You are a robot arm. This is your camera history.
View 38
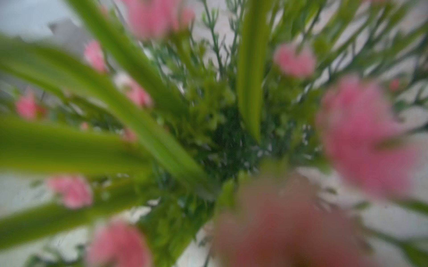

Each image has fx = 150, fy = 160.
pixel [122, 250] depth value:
59 mm.
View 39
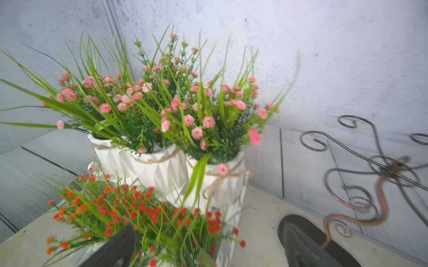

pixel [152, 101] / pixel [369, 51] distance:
386 mm.
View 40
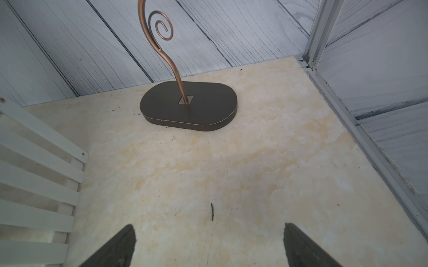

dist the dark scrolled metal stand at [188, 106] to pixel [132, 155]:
135 mm.
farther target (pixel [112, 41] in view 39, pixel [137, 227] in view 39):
Pixel [112, 41] in view 39.
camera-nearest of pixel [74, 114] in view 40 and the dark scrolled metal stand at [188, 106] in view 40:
The dark scrolled metal stand at [188, 106] in view 40.
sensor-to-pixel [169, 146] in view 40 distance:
274 mm.
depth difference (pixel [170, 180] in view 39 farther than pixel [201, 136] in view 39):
89 mm.
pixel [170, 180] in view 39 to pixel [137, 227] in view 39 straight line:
71 mm.
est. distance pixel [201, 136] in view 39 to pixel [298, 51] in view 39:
334 mm.
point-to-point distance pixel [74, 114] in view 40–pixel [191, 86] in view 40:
303 mm.
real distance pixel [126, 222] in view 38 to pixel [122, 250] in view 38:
22 mm.
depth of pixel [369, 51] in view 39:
273 mm.
